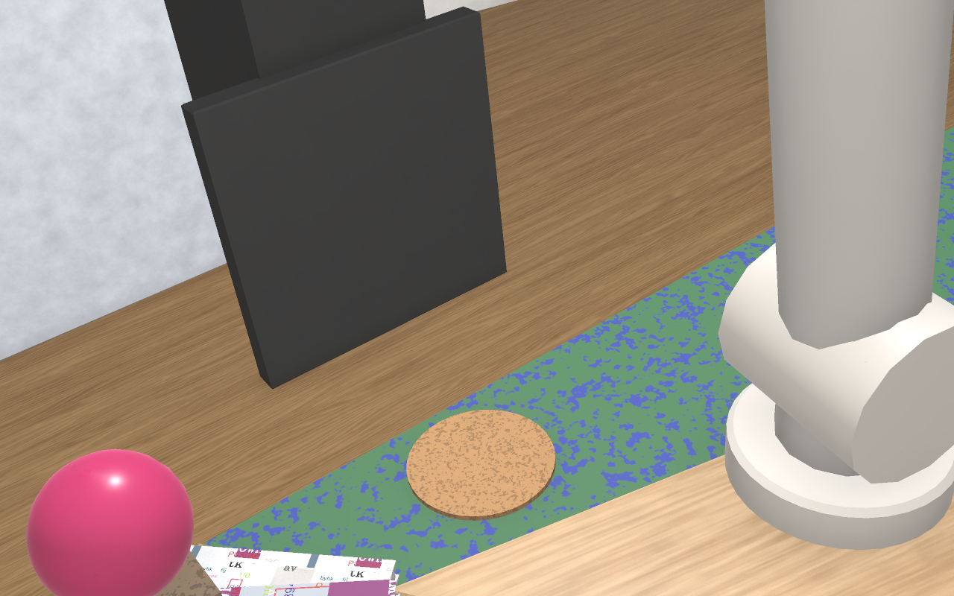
Operator: Tell me the width of the coaster @ column 481, row 465 in the real world. Answer in centimetres.
Robot: 10.0
Operator: Work out which of the coaster @ column 481, row 465 and the ball @ column 110, row 527 is closer to the camera.
Robot: ball
Operator: Could you work out the distance between the coaster @ column 481, row 465 and the ball @ column 110, row 527, in centimetres?
Robot: 31.8
